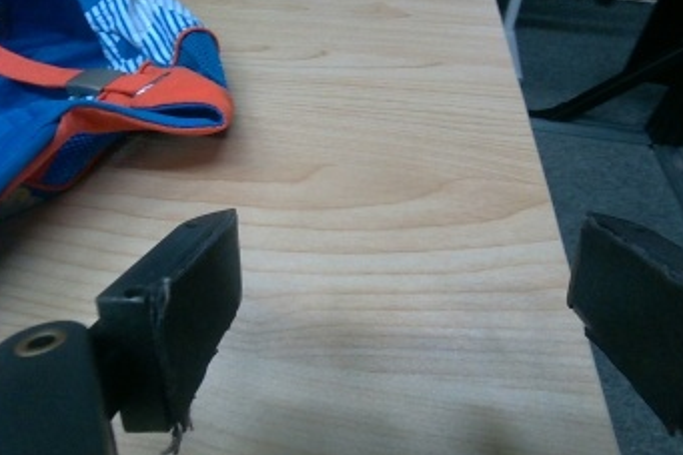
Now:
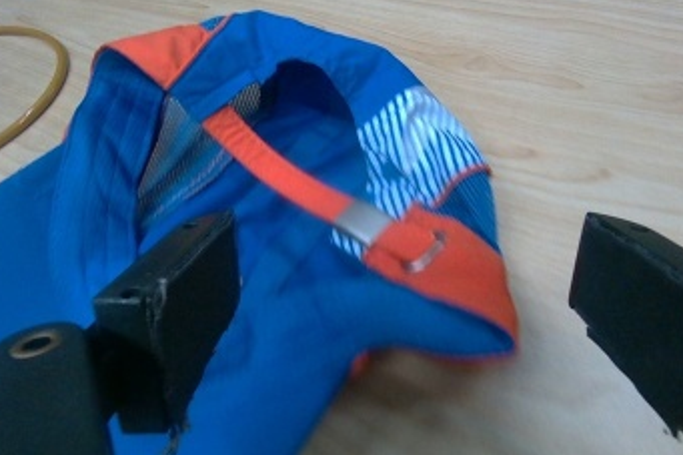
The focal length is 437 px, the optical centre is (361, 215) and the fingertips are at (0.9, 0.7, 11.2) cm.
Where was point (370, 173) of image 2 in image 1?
[106, 54]
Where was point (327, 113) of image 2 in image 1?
[74, 35]
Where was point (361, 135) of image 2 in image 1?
[90, 17]
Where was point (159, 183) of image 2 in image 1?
out of view
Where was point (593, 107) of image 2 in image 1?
[315, 19]
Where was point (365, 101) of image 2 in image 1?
out of view
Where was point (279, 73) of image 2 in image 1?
out of view
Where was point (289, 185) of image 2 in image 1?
[20, 71]
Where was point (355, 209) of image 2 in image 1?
[87, 74]
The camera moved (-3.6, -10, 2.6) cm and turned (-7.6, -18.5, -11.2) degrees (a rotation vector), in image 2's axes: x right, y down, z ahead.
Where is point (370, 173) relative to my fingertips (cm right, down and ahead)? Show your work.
Match in image 1: (106, 54)
Lens distortion: small
Without the rotation = (106, 54) rotated by (7.6, 18.5, 11.2) degrees = (298, -25)
Parallax in y = -25 - 173 = -198 px
Pixels from centre = -25 - 215 = -240 px
Depth = (focal length × move down - pixels from centre × move ahead) / parallax = (437 × (-10) - (-240) × 2.6) / (-198) = (-4370 - (-624)) / (-198) = -3746 / (-198) = 18.9 cm
Right of the camera = (x - centre x) × depth / focal length = (370 - 361) × 18.9 / 437 = 0.4 cm
Down from the camera = (y - centre y) × depth / focal length = (173 - 215) × 18.9 / 437 = -1.8 cm
From the fingertips = (right, down, depth) - fingertips = (0.4, -1.8, 18.9) - (0.9, 0.7, 11.2) = (-0.5, -2.5, 7.7) cm
Would the fingertips close on that exact spot? no
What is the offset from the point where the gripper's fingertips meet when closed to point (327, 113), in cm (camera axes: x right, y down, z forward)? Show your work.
Match in image 1: (74, 35)
Lens distortion: small
Without the rotation = (74, 35) rotated by (7.6, 18.5, 11.2) degrees = (274, -45)
Parallax in y = -45 - 113 = -158 px
Pixels from centre = -45 - 215 = -260 px
Depth = (focal length × move down - pixels from centre × move ahead) / parallax = (437 × (-10) - (-260) × 2.6) / (-158) = (-4370 - (-676)) / (-158) = -3694 / (-158) = 23.4 cm
Right of the camera = (x - centre x) × depth / focal length = (327 - 361) × 23.4 / 437 = -1.8 cm
Down from the camera = (y - centre y) × depth / focal length = (113 - 215) × 23.4 / 437 = -5.5 cm
From the fingertips = (right, down, depth) - fingertips = (-1.8, -5.5, 23.4) - (0.9, 0.7, 11.2) = (-2.7, -6.2, 12.2) cm
Would the fingertips close on that exact spot? no
